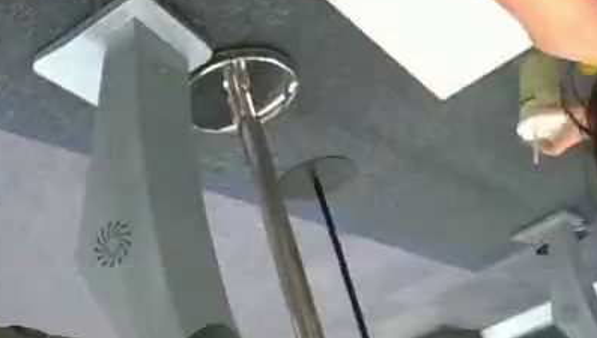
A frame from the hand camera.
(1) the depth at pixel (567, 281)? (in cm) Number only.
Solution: 356
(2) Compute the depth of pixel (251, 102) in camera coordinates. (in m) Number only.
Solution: 1.78
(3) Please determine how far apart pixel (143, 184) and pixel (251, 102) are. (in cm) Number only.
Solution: 58
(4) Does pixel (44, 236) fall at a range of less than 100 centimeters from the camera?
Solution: No.
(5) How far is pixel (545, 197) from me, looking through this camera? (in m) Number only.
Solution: 3.42
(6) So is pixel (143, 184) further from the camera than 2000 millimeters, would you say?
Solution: No.
